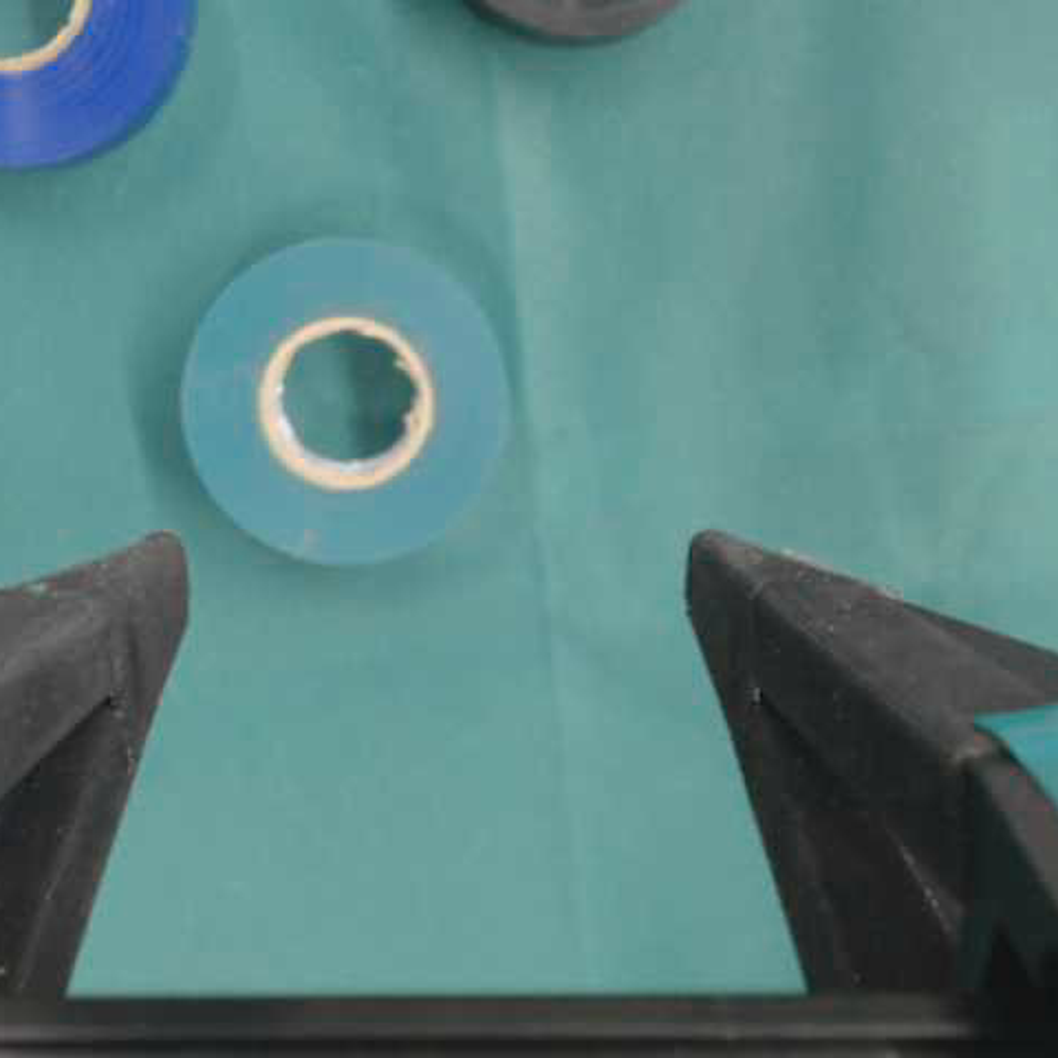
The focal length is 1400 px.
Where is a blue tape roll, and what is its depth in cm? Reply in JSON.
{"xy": [329, 512], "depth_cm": 31.2}
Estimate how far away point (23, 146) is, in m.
0.291
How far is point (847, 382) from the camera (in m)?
0.323
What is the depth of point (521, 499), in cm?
32.5
